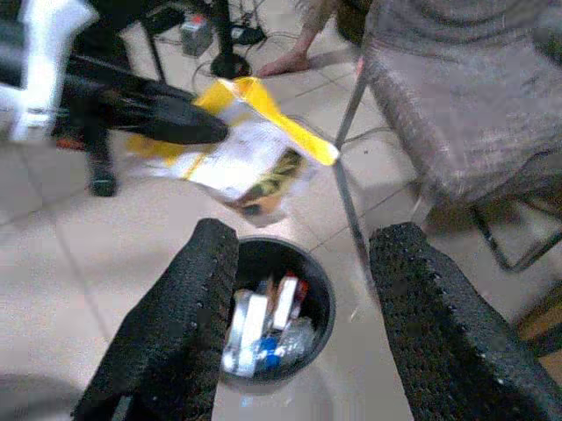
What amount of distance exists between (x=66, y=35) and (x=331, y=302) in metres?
0.49

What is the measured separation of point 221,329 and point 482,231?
1.03 m

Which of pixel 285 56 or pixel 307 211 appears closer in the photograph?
pixel 307 211

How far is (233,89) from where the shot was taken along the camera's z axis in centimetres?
24.0

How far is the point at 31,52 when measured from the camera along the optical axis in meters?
0.17

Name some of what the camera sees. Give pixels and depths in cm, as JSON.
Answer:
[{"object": "carton", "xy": [241, 153], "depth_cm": 26.7}, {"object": "bin", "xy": [277, 311], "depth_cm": 63.2}]

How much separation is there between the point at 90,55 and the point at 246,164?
121 millimetres

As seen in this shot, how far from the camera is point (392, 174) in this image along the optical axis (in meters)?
1.07

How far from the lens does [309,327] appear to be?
0.65 m

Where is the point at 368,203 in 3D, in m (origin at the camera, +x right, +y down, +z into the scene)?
(0.247, -0.009, 1.006)

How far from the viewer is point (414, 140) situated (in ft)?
1.95

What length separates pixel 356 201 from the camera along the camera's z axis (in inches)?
39.75

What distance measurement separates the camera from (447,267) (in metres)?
0.07

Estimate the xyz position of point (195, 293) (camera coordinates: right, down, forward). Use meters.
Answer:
(-0.016, 0.017, 0.068)

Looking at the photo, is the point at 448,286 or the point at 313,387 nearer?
the point at 448,286

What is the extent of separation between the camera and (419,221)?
634 millimetres

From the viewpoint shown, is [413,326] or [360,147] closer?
[413,326]

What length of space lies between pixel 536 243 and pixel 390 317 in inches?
41.99
